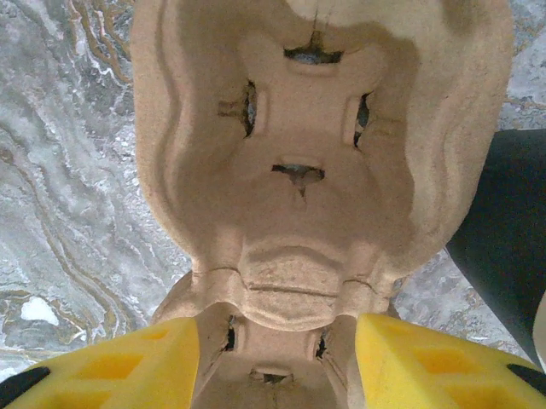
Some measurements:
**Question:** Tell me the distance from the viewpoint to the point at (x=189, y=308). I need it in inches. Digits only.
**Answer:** 4.1

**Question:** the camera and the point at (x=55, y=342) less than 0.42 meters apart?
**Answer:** yep

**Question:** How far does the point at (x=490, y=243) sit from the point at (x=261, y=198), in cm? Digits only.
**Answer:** 7.5

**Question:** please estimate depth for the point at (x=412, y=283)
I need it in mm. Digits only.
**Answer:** 180

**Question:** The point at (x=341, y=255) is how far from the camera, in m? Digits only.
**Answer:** 0.094

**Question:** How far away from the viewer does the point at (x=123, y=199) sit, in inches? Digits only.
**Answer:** 6.6

